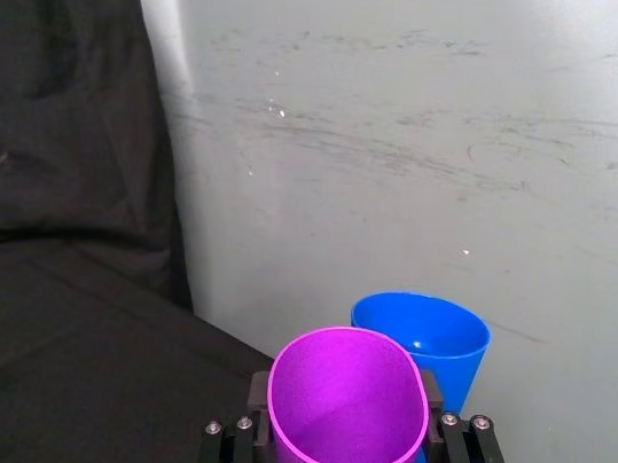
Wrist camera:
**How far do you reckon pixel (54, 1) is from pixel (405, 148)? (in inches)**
About 19.3 in apart.

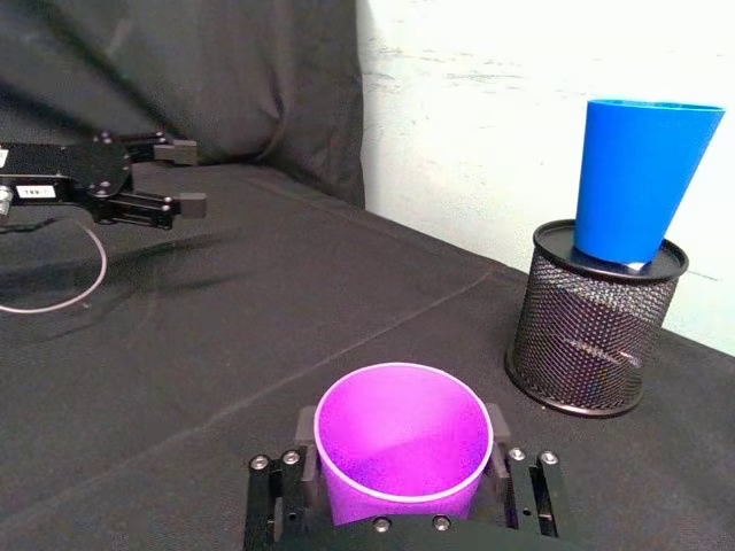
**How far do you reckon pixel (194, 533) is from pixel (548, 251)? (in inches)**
About 9.1 in apart.

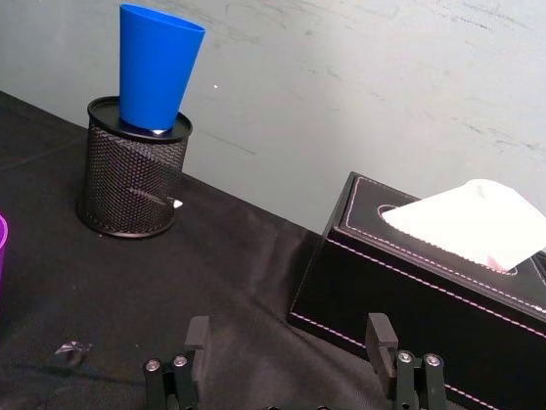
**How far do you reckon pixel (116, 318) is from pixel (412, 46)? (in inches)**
About 21.1 in apart.

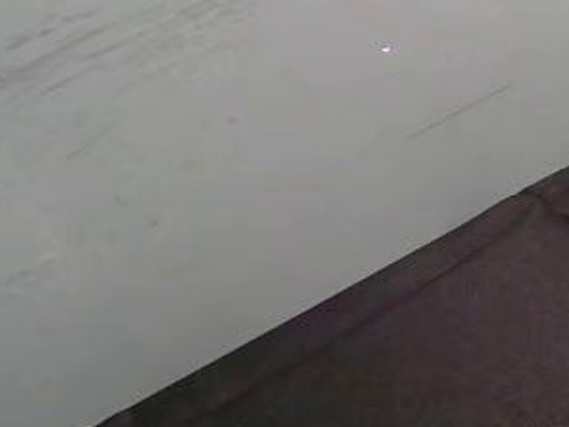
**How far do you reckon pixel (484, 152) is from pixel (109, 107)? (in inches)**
About 14.2 in apart.

